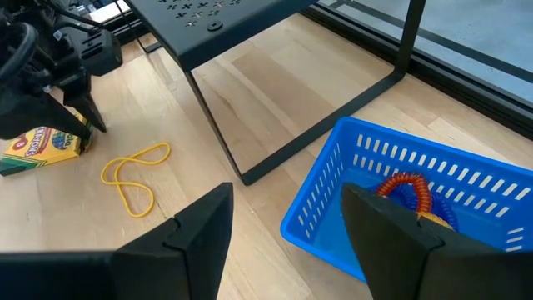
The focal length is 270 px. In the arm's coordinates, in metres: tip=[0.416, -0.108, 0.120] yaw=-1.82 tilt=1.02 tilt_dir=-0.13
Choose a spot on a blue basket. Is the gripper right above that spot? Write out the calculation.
Blue basket: pixel (367, 152)
Going straight down, the gripper lands at: (305, 251)
Gap right in the image ≈ 0.058 m
Gap up in the image ≈ 0.087 m
Image right, in the arm's axes = (cos(yaw), sin(yaw)) = (cos(-1.82), sin(-1.82)) = (-0.247, -0.969)
Image up, in the arm's axes = (-sin(yaw), cos(yaw)) = (0.969, -0.247)
Move = gap right * image right + gap up * image up = 0.058 * (-0.247, -0.969) + 0.087 * (0.969, -0.247) = (0.070, -0.078) m
Target = tip + move = (0.416, -0.108) + (0.070, -0.078) = (0.486, -0.186) m
Length of the move = sqrt(0.070^2 + (-0.078)^2) = 0.105 m
Lined up (within 0.02 m)? 0.105 >= 0.02, so no
